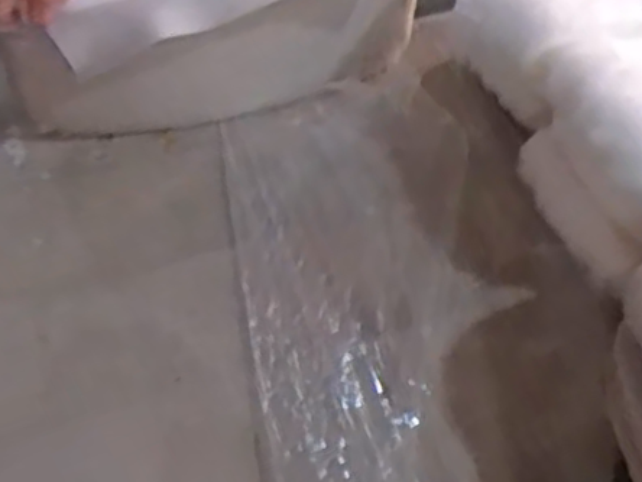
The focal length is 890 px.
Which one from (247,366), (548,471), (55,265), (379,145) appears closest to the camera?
(548,471)

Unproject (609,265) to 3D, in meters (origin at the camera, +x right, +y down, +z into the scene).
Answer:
(0.254, 0.022, 0.767)

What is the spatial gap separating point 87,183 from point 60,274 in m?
0.14

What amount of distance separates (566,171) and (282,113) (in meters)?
0.35

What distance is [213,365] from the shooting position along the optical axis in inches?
30.35

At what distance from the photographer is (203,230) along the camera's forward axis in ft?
2.87

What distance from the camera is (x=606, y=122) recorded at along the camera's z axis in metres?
0.73

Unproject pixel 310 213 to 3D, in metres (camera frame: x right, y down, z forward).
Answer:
(-0.010, -0.028, 0.875)

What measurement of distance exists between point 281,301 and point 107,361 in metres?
0.15

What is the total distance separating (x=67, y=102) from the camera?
0.92 metres

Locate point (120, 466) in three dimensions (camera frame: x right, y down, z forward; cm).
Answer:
(-14.8, 16.7, 69.3)

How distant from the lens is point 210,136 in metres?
0.97

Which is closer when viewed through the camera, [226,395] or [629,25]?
[226,395]

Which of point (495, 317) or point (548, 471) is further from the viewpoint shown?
point (495, 317)

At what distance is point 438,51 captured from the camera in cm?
105.1

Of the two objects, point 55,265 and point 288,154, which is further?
point 288,154

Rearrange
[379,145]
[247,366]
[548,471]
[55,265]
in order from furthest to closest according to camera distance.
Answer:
[379,145] > [55,265] > [247,366] > [548,471]

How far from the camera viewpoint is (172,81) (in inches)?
36.52

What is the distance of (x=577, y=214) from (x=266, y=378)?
1.006 ft

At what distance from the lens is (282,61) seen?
3.124ft

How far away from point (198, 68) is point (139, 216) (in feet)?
0.54

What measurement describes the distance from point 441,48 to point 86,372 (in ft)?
1.83

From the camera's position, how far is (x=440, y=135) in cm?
94.8
